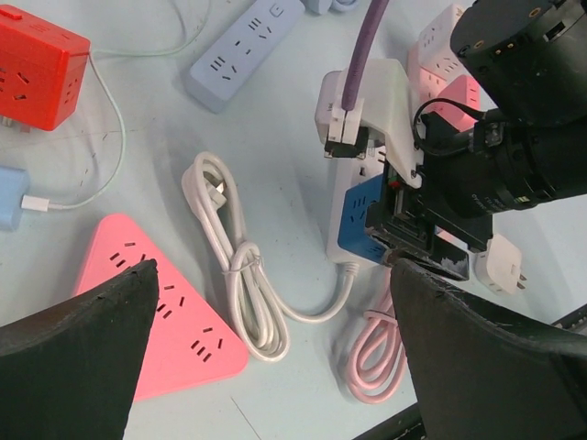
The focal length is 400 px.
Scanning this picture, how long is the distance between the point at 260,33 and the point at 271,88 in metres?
0.054

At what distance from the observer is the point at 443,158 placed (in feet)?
0.826

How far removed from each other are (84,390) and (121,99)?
12.04 inches

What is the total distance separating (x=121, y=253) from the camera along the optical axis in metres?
0.272

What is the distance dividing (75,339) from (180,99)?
0.316 meters

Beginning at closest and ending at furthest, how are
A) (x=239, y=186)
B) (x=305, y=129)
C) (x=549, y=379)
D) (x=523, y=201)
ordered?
1. (x=549, y=379)
2. (x=523, y=201)
3. (x=239, y=186)
4. (x=305, y=129)

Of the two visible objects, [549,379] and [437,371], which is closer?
[549,379]

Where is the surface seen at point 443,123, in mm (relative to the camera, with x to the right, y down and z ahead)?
(104, -67, 277)

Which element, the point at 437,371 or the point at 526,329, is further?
the point at 437,371

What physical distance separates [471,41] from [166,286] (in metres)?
0.237

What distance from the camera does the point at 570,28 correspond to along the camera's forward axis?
159mm

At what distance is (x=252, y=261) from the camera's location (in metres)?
0.321

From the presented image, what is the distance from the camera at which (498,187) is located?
0.759ft

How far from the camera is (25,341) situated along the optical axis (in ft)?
0.244

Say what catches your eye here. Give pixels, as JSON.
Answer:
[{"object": "pink triangular socket", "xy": [160, 320]}, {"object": "white cable", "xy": [238, 266]}]

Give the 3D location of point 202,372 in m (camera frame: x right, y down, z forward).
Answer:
(-0.064, 0.107, 0.273)

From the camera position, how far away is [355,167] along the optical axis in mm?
397

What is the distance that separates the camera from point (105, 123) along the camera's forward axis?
1.072ft
